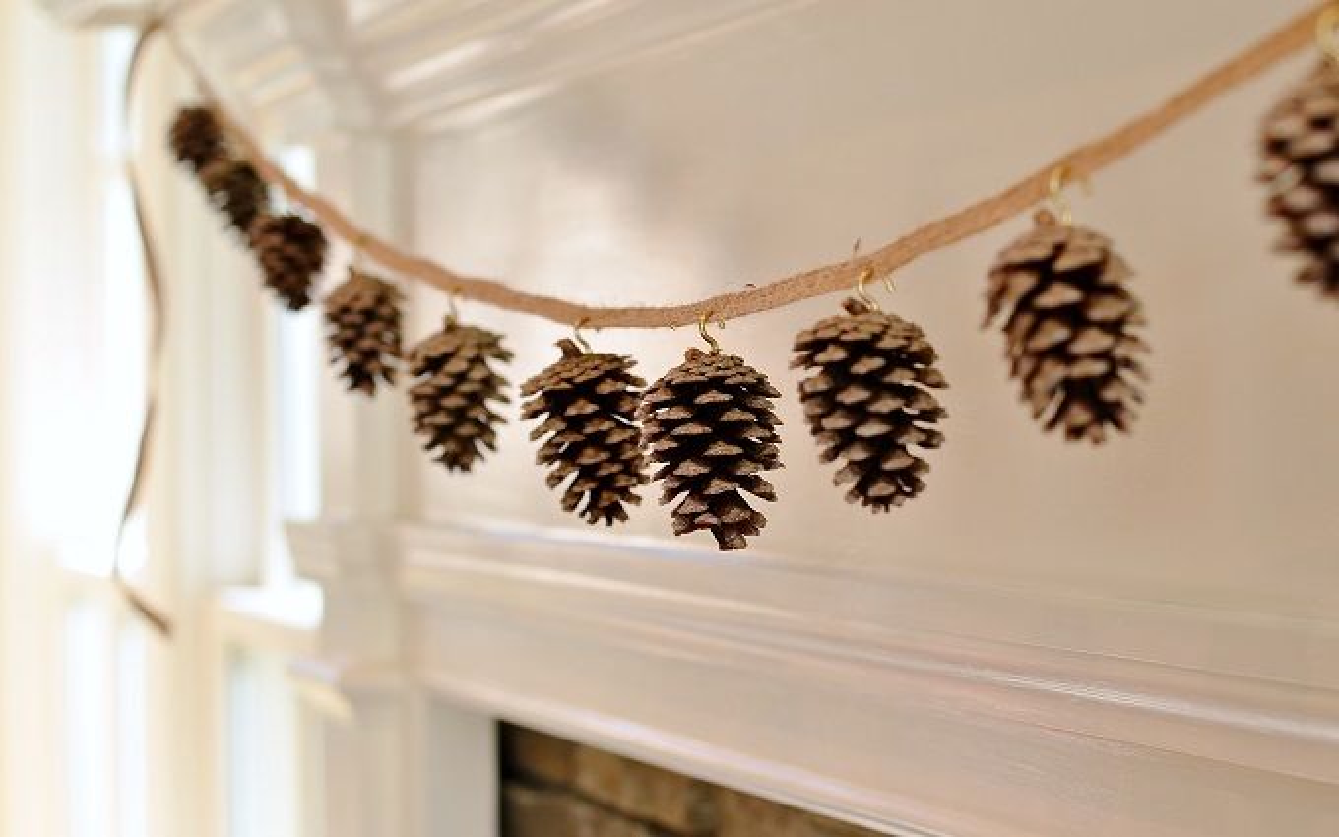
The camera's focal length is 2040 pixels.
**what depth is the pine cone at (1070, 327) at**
Estimated at 644 mm.

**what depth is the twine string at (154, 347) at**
Estimated at 1227 mm.

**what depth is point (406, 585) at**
Estimated at 1133 mm.

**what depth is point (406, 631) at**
Estimated at 1158 mm.

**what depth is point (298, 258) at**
Estimated at 1023 mm.

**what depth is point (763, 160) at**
Estimated at 884 mm.

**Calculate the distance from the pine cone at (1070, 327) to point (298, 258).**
approx 494 mm

